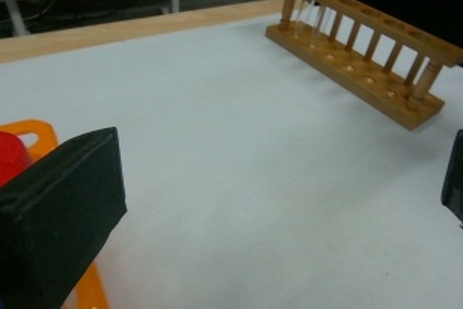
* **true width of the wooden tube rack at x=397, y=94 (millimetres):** 90
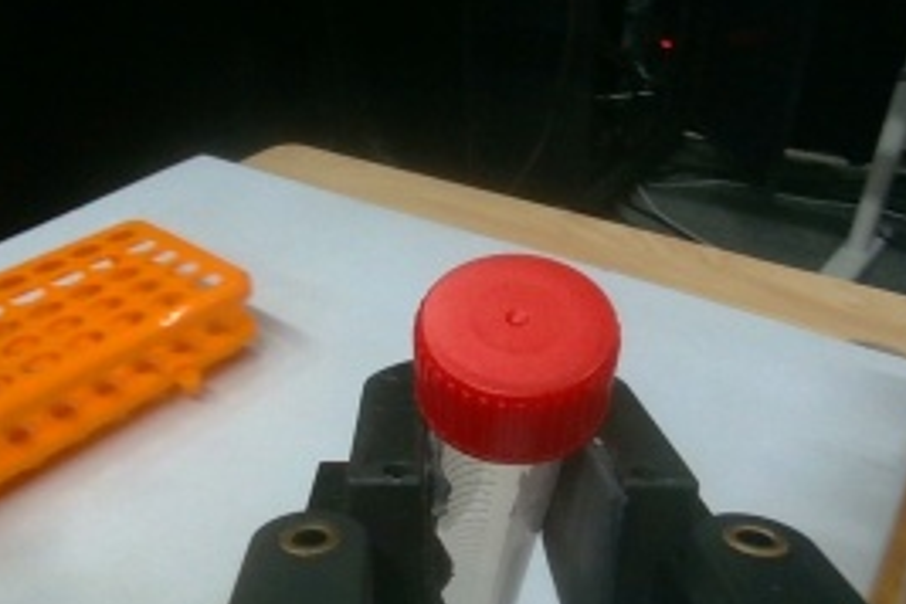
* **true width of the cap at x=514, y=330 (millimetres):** 21
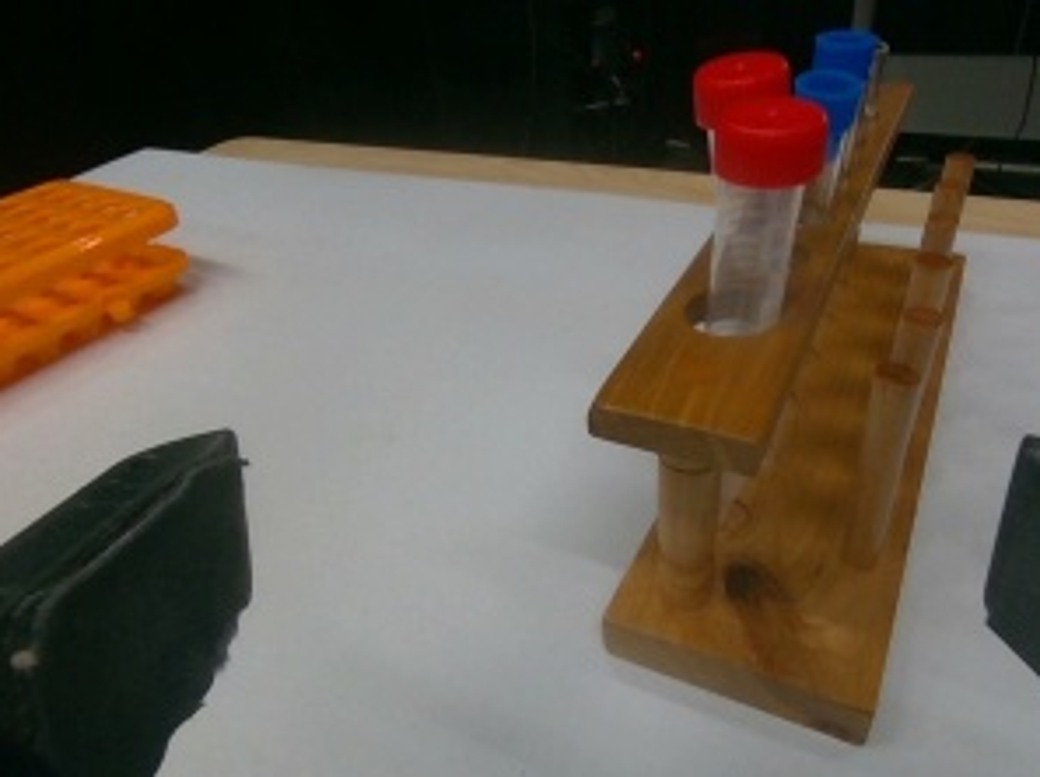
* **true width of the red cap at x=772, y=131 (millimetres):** 20
